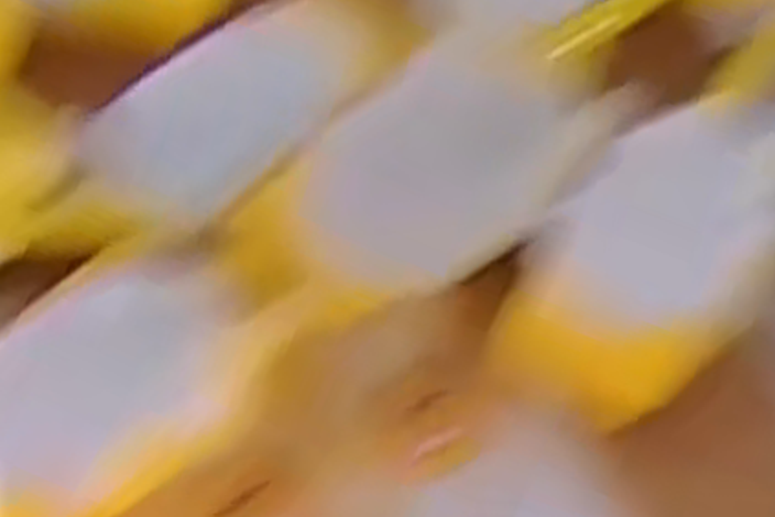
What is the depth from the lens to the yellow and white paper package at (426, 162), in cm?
45.9
